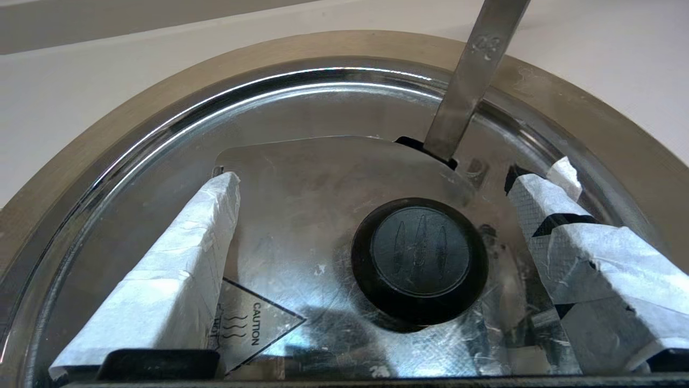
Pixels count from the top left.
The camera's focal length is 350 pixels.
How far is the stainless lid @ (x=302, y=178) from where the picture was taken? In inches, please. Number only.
5.5
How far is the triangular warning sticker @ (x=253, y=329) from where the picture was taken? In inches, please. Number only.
4.4
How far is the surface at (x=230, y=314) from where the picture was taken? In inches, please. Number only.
4.5
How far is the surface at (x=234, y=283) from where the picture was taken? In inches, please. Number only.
4.7
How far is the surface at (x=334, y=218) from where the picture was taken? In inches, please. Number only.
5.1
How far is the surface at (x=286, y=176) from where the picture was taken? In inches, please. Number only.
5.5
